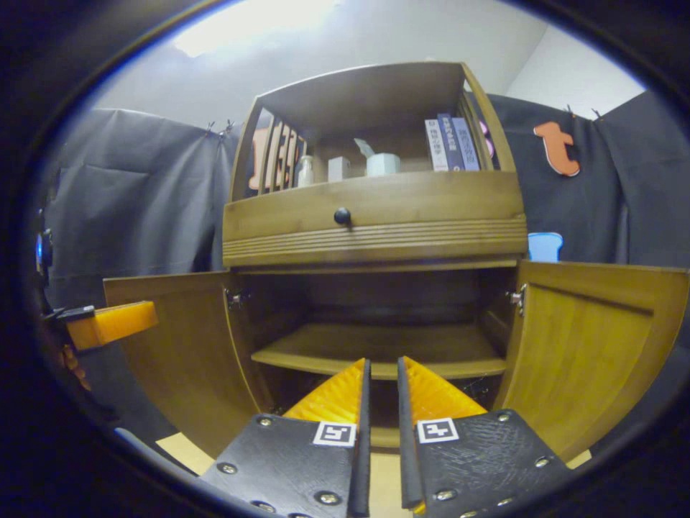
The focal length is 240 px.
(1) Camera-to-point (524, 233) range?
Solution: The camera depth at point (524, 233) is 25.8 cm.
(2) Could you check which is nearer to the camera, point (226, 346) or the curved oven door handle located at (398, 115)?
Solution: I'd need a view that shows the curved oven door handle, and this one doesn't.
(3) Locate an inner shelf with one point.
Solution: (378, 349)
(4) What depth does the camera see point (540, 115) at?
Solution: Point (540, 115) is at a depth of 52.5 cm.
